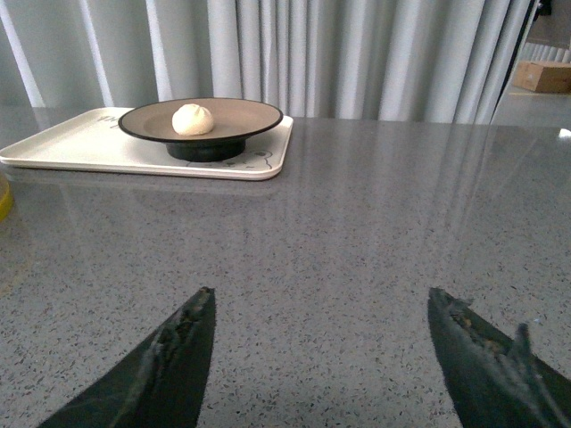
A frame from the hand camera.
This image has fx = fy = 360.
lateral correction for the bun at (194, 119)	Left
the bun at (194, 119) depth estimate	496 millimeters
